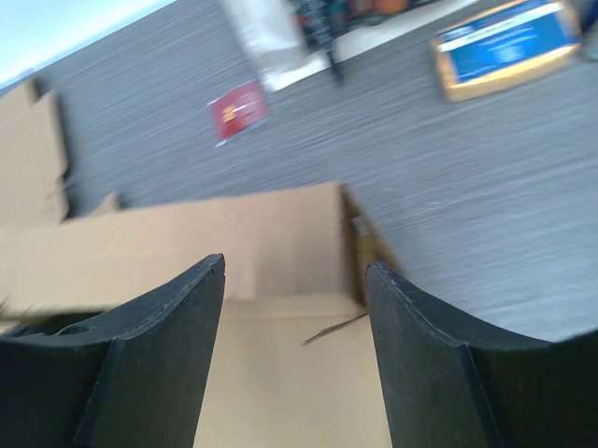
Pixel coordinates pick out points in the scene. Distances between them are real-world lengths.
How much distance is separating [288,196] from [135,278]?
0.331ft

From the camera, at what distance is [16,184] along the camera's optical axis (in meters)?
0.555

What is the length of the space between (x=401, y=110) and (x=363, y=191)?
0.317 ft

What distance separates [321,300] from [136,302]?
0.367 ft

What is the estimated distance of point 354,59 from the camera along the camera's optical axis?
0.418m

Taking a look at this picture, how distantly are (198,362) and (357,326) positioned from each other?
258mm

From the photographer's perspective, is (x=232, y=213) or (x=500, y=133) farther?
(x=500, y=133)

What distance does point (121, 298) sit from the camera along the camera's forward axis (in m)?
0.209

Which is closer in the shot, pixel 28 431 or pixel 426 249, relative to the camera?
pixel 28 431

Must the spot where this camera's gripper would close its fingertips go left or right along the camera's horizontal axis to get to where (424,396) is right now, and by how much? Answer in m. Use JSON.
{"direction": "right", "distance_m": 0.030}

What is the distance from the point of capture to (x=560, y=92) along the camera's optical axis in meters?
0.340

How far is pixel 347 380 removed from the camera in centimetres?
34.3

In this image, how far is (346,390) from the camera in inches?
13.45

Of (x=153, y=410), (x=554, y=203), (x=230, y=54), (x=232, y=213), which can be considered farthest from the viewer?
(x=230, y=54)

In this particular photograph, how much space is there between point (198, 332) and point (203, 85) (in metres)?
0.438

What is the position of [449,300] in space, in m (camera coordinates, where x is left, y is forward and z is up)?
(-0.136, 0.331, -0.070)

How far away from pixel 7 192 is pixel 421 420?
2.233 ft

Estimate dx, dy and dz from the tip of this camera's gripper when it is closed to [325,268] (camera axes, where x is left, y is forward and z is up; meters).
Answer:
(-0.015, 0.030, -0.004)

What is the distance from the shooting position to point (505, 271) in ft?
1.057

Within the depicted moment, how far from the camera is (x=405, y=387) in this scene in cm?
9.4

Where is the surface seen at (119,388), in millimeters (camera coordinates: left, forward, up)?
(32, 65, -30)

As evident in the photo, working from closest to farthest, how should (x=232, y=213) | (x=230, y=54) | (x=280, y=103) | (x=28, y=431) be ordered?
(x=28, y=431), (x=232, y=213), (x=280, y=103), (x=230, y=54)

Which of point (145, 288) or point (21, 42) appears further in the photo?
point (21, 42)

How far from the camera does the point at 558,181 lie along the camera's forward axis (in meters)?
0.324

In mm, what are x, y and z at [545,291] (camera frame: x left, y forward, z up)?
(-209, 309, -58)

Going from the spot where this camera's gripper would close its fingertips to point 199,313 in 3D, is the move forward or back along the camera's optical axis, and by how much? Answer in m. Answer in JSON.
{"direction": "back", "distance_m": 0.034}

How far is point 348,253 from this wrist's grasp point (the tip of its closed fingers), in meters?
0.047
